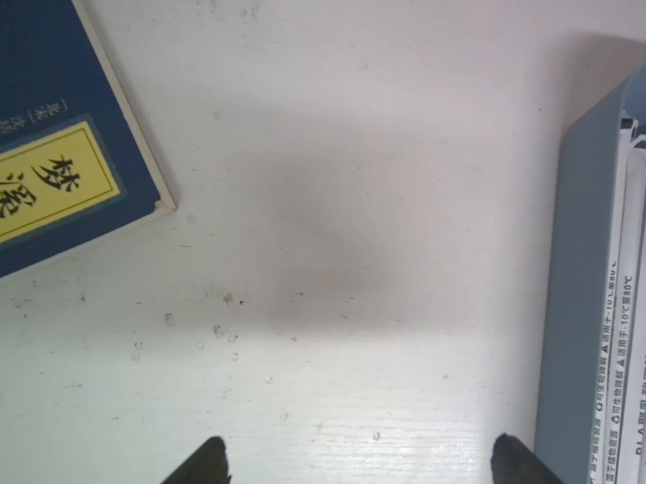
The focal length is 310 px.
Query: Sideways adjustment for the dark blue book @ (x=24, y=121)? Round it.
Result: 0.14 metres to the left
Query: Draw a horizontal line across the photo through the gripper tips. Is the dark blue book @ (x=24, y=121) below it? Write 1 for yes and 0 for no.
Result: 0
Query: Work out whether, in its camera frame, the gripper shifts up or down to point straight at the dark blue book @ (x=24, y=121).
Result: Up
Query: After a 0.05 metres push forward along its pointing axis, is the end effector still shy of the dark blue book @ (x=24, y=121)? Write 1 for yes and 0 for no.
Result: 1
